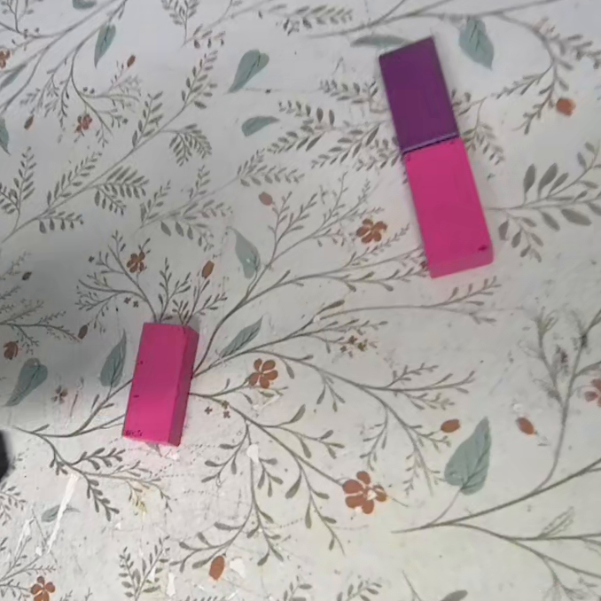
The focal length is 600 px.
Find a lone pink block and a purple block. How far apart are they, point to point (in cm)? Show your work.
Lone pink block: pixel (157, 386), depth ≈ 32.1 cm
Purple block: pixel (418, 97), depth ≈ 31.2 cm
Gap across the image ≈ 19.7 cm
Depth gap = 32.1 - 31.2 = 0.9 cm
Straight-line distance = √(gap across the image² + depth gap²) = √(19.7² + 0.9²) = 19.7 cm
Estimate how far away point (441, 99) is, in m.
0.307
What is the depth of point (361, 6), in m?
0.357
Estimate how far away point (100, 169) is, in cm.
39.5
